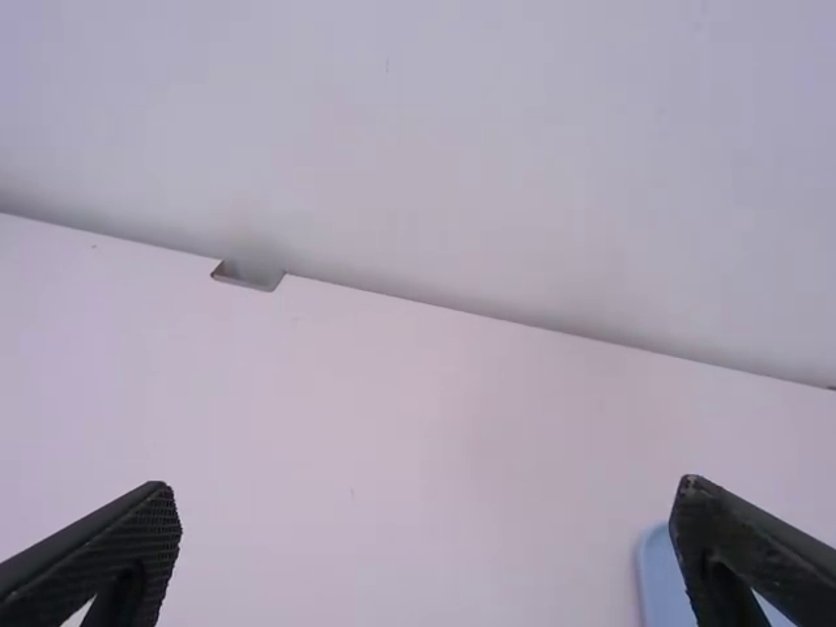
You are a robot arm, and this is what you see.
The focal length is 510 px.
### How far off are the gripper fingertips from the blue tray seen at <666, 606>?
0.285 m

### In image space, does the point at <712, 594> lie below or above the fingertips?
below

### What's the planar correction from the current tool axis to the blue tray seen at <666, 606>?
right: 0.145 m, then down: 0.211 m

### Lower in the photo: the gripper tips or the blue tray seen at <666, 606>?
the blue tray seen at <666, 606>

